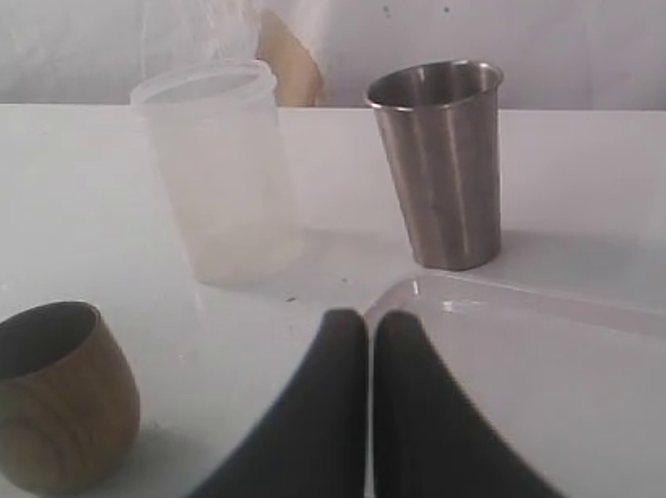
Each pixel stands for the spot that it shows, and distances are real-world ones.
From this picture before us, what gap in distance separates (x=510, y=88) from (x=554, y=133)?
0.131 metres

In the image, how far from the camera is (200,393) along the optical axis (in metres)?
0.477

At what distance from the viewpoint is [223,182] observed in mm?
539

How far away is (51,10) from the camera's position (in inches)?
44.92

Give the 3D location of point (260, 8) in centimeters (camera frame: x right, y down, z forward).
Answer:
(-8.8, -29.0, 95.0)

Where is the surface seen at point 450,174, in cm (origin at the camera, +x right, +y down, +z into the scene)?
(7.3, -4.6, 49.0)

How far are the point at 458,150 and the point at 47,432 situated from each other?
0.269 m

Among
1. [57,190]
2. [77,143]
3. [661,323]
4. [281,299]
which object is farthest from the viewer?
[77,143]

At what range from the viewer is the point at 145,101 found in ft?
1.736

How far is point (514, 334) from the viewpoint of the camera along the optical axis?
46.0 cm

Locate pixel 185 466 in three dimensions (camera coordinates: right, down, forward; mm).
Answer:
(-75, 110, 425)

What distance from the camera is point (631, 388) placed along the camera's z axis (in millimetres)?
403

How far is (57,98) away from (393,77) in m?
0.847

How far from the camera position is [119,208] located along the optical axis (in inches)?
29.96

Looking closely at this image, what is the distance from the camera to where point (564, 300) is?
18.39 inches

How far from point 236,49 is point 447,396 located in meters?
0.958

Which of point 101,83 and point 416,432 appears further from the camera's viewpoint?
point 101,83

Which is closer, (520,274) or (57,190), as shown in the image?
(520,274)

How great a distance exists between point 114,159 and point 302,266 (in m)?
0.395

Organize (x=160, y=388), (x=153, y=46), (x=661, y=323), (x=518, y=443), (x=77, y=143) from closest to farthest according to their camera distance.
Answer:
1. (x=518, y=443)
2. (x=661, y=323)
3. (x=160, y=388)
4. (x=77, y=143)
5. (x=153, y=46)

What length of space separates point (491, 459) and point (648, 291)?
1.399ft

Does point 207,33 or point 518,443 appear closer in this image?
point 518,443

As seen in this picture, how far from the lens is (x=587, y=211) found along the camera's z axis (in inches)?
22.49
